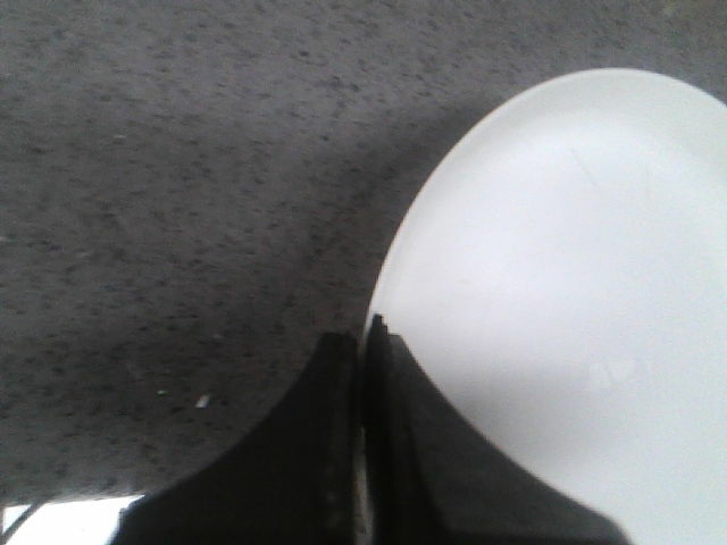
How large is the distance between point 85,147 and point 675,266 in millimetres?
215

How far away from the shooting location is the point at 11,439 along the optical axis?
173mm

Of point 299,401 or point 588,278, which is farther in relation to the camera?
point 588,278

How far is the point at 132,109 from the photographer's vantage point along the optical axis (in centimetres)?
20.4

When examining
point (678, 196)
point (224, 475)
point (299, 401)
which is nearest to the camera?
point (224, 475)

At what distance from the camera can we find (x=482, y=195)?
18.1cm

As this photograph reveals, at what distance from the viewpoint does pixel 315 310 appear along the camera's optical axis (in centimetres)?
20.5

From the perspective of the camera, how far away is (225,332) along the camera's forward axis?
196 millimetres

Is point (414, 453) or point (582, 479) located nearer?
point (414, 453)

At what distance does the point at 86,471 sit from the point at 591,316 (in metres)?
0.173

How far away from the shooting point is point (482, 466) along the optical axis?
7.2cm

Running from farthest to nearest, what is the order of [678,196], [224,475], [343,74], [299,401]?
[343,74] → [678,196] → [299,401] → [224,475]

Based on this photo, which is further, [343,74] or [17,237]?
[343,74]

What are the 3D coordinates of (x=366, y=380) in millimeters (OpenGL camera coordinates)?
(0, -29, -119)

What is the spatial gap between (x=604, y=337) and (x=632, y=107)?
0.262ft

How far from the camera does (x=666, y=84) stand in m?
0.190

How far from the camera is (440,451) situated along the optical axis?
0.075 meters

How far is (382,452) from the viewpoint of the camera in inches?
3.58

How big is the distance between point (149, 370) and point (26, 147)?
0.087 m

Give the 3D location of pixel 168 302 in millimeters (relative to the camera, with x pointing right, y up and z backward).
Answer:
(-68, -19, -193)

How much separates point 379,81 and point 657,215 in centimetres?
11.9

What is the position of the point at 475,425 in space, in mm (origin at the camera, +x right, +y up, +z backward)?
(35, -56, -175)

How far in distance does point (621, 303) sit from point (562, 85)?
7.8cm
